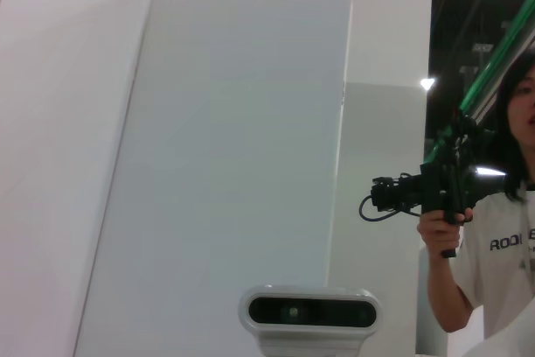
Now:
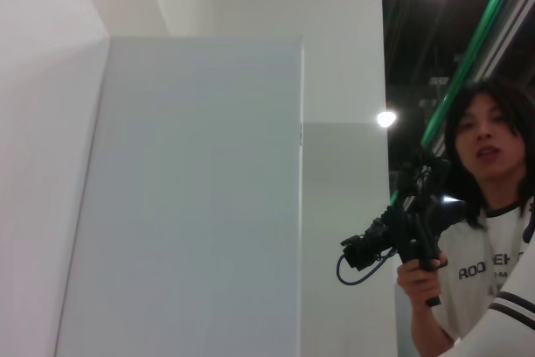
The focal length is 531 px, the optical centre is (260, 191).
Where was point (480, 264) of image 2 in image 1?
[513, 237]
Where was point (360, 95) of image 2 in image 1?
[402, 57]
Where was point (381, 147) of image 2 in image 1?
[419, 112]
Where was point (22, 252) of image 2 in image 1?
[63, 190]
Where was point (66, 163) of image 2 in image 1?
[107, 106]
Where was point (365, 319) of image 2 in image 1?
[388, 284]
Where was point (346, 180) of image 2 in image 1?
[380, 144]
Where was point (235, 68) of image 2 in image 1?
[280, 19]
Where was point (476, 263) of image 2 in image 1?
[510, 236]
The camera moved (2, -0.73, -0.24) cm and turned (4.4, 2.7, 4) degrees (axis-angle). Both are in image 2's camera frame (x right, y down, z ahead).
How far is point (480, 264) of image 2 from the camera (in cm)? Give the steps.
Same point in image 1: (513, 237)
Lens distortion: small
Corrected for the turn = (513, 237) rotated by (-4.4, -2.7, -4) degrees = (489, 260)
Parallax in x = 489 - 480 = 9 px, too small to triangulate
Estimated depth ≈ 114.7 cm
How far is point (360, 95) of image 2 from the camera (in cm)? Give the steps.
Same point in image 1: (402, 57)
Lens distortion: small
Corrected for the turn = (402, 57) rotated by (-4.4, -2.7, -4) degrees = (365, 92)
Parallax in x = 365 - 360 = 5 px, too small to triangulate
Estimated depth ≈ 230.3 cm
